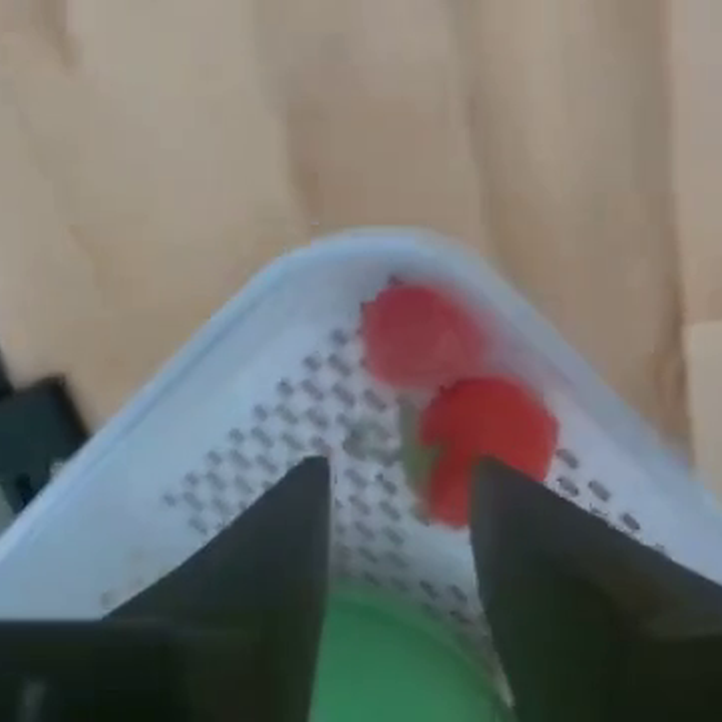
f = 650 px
Operator: In the left-right direction, how far is the white gridded tupperware at pixel column 233, row 452 from the fingers? Round it.
Robot: For the white gridded tupperware at pixel column 233, row 452: 2 in left.
Operator: how much further does the gripper need to advance to be level with the white gridded tupperware at pixel column 233, row 452
Round it.
Robot: 3 in ahead.
